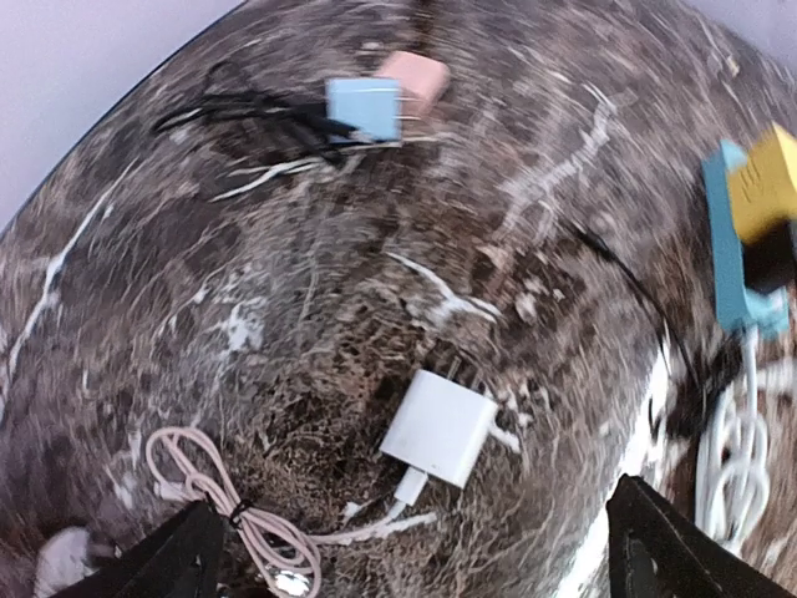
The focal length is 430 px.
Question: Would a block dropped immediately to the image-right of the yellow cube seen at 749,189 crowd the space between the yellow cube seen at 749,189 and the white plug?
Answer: no

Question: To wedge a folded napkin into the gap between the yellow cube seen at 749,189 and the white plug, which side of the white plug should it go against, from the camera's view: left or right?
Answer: right

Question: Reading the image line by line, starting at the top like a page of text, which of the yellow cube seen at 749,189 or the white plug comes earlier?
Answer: the yellow cube

